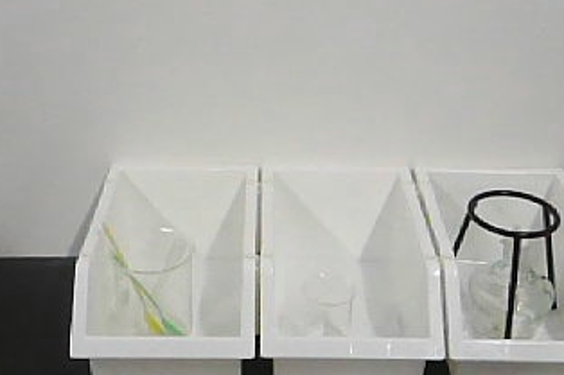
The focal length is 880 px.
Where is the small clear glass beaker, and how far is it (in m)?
(326, 305), 0.866 m
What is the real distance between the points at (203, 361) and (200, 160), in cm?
24.0
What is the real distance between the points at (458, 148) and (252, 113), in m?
0.215
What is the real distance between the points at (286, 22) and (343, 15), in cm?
5.6
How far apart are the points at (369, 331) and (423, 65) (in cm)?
26.5
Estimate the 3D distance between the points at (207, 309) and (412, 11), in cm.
35.5
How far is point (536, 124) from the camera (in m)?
0.898
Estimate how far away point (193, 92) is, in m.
0.892
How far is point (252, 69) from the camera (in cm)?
87.9
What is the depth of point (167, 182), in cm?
91.8
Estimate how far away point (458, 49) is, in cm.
86.7
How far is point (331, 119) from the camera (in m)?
0.899
